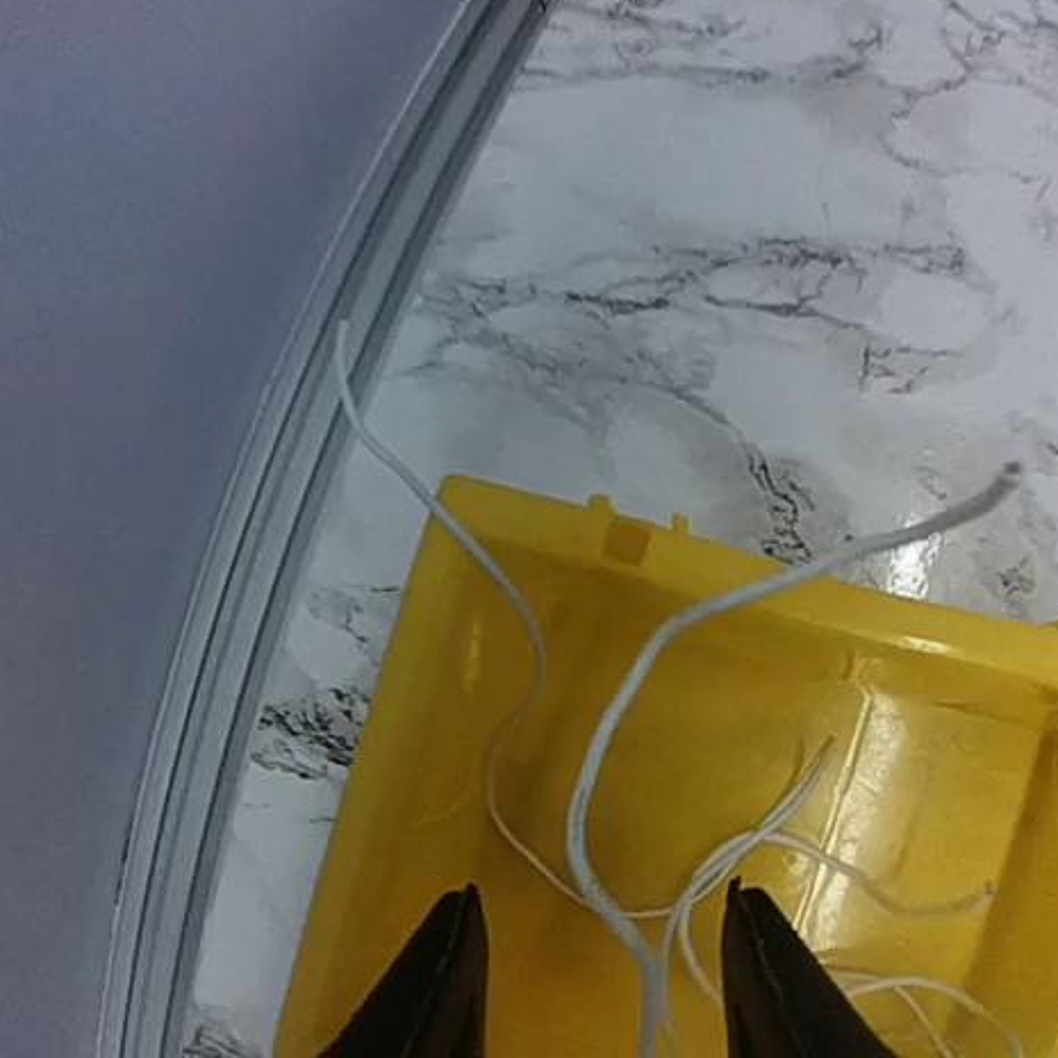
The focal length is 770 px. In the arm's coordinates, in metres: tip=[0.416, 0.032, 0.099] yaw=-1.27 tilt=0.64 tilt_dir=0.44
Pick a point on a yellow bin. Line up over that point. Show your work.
Yellow bin: at (1004, 751)
Where the gripper would land: (644, 809)
Gap right in the picture ≈ 0.097 m
Gap up in the picture ≈ 0.010 m
Picture right, in the arm's axes = (cos(yaw), sin(yaw)) = (cos(-1.27), sin(-1.27)) = (0.296, -0.955)
Picture up, in the arm's axes = (-sin(yaw), cos(yaw)) = (0.955, 0.296)
Move = gap right · picture right + gap up · picture up = 0.097 · (0.296, -0.955) + 0.010 · (0.955, 0.296) = (0.038, -0.090) m
Target = tip + move = (0.416, 0.032) + (0.038, -0.090) = (0.454, -0.058) m
Length of the move = √(0.038² + (-0.090)²) = 0.098 m
Lined up before the move (within 0.02 m)? 0.098 ≥ 0.02, so no
